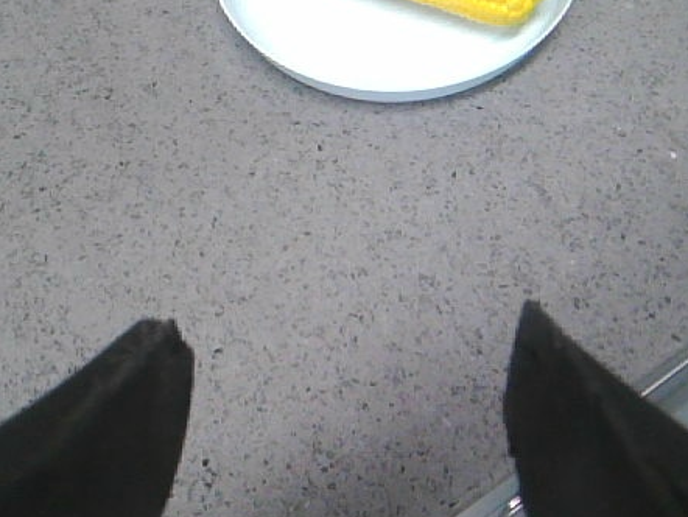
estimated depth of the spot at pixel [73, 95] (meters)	0.363
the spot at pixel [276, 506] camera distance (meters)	0.277
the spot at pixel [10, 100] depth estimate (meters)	0.364
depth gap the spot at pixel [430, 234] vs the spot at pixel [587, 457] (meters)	0.227
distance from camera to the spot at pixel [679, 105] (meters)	0.344
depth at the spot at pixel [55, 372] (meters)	0.303
